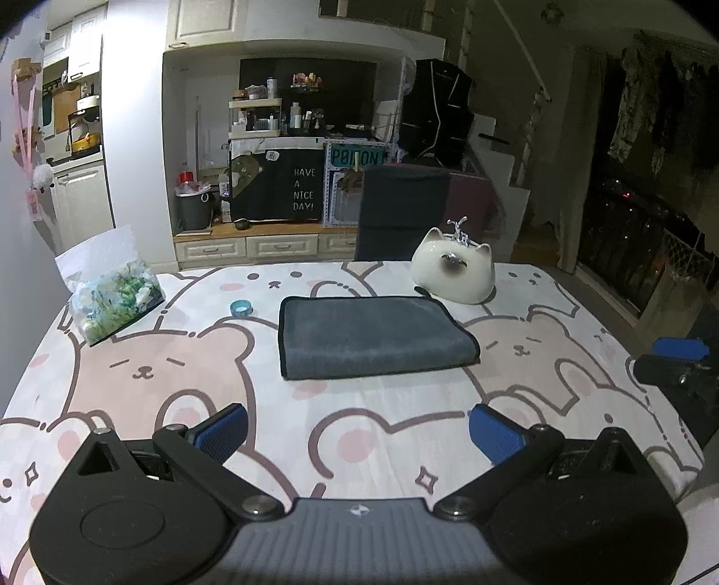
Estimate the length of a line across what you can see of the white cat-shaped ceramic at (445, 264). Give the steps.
True size ≈ 17.3 cm
Endpoints: (413, 254), (494, 280)
Apparent size = √((494 - 413)² + (280 - 254)²) = 85 px
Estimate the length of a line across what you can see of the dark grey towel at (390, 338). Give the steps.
True size ≈ 30.1 cm
Endpoints: (278, 338), (474, 338)
Apparent size = 474 - 278 = 196 px
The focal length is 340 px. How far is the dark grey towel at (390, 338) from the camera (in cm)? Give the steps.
Depth = focal length × true size / apparent size = 340 × 30.1 / 196 = 52.2 cm
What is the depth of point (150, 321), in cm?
51.2
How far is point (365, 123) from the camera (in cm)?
212.1
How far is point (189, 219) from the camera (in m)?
1.955
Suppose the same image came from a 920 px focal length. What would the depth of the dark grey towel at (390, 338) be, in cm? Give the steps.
Depth = focal length × true size / apparent size = 920 × 30.1 / 196 = 141.3 cm
